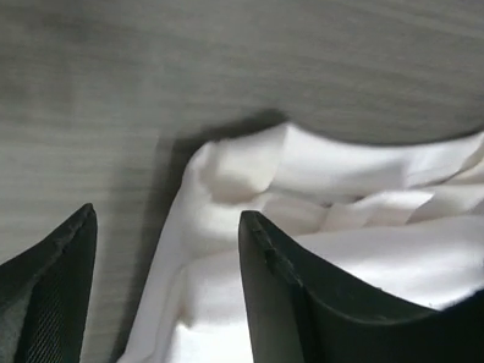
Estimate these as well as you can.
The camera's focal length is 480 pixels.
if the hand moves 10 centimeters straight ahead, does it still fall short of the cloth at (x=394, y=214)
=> No.
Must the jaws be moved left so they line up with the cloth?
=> No.
